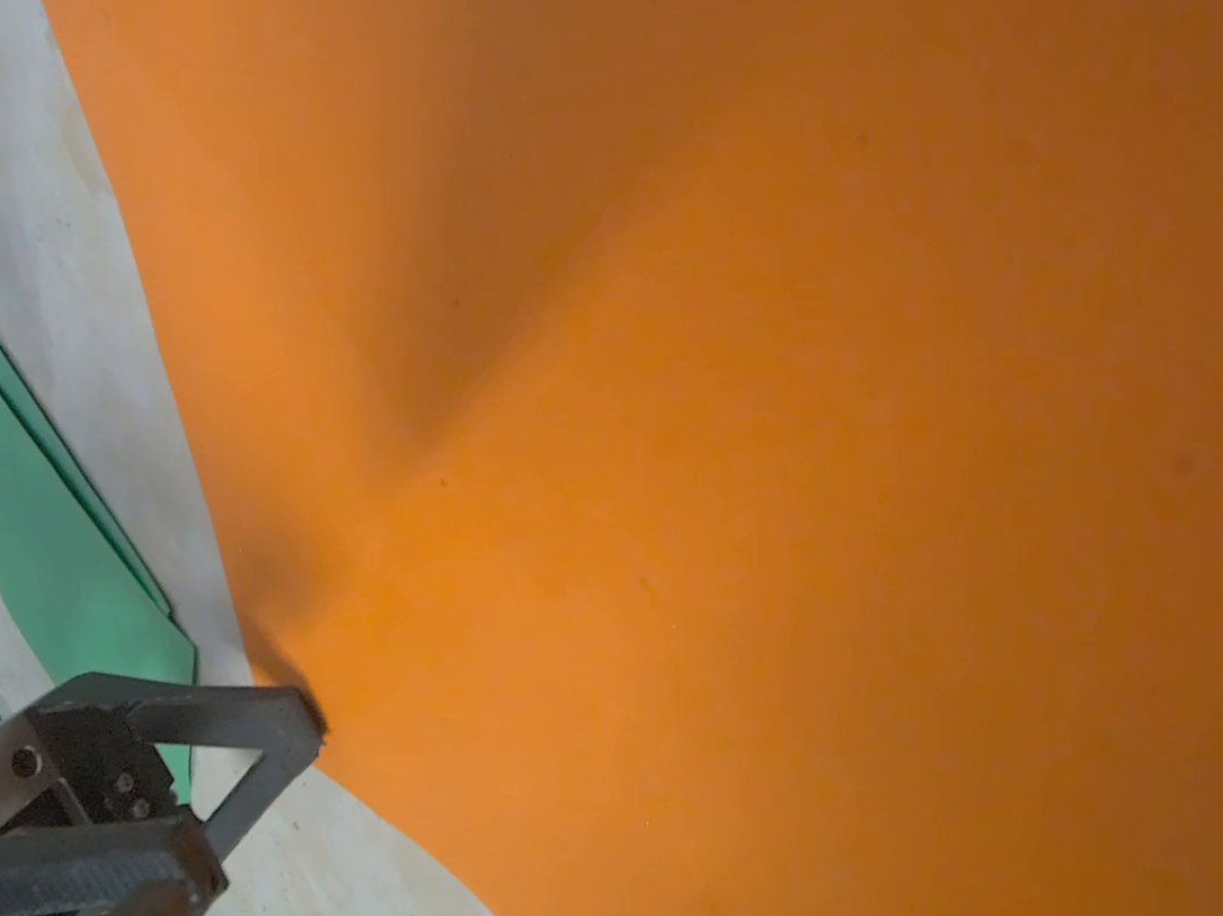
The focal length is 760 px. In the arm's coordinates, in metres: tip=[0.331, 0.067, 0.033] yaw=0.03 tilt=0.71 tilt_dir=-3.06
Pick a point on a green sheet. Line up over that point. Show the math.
Green sheet: at (80, 592)
Going straight down, the gripper lands at: (640, 752)
Error right in the picture ~ -0.242 m
Error up in the picture ~ -0.094 m, after correcting for the viewing angle (in raw pixels, the point is above the landing spot)
Picture right, in the arm's axes = (cos(yaw), sin(yaw)) = (cos(0.03), sin(0.03)) = (1.000, 0.030)
Picture up, in the arm's axes = (-sin(yaw), cos(yaw)) = (-0.030, 1.000)
Move = error right * picture right + error up * picture up = -0.242 * (1.000, 0.030) + (-0.094) * (-0.030, 1.000) = (-0.239, -0.101) m
New position = tip + move = (0.331, 0.067) + (-0.239, -0.101) = (0.092, -0.034) m
Distance to move = sqrt((-0.239)**2 + (-0.101)**2) = 0.259 m
Lined up to begin with (within 0.02 m)? 0.259 >= 0.02, so no
